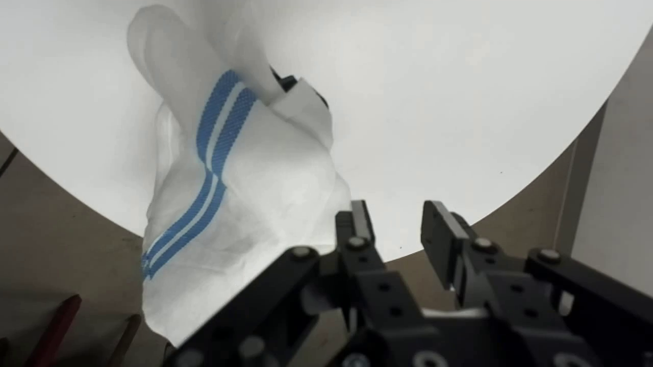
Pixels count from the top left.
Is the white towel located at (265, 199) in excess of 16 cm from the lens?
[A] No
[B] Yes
[B]
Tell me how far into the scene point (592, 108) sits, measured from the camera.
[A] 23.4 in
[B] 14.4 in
[A]
